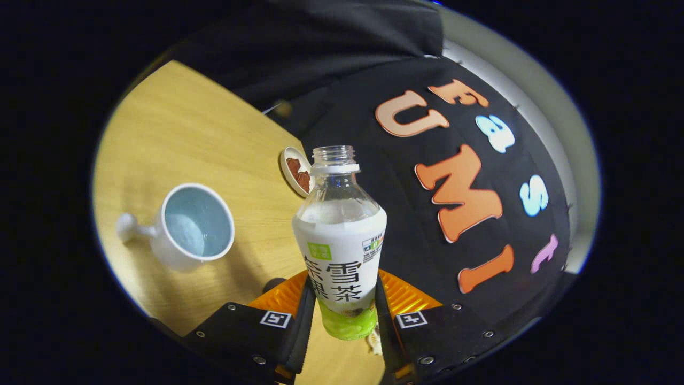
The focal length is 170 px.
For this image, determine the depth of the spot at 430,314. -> 6 centimeters
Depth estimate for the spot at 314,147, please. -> 76 centimeters
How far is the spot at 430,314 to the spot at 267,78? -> 101 centimeters
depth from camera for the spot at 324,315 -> 12 centimeters
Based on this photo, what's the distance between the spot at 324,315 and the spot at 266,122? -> 61 centimeters
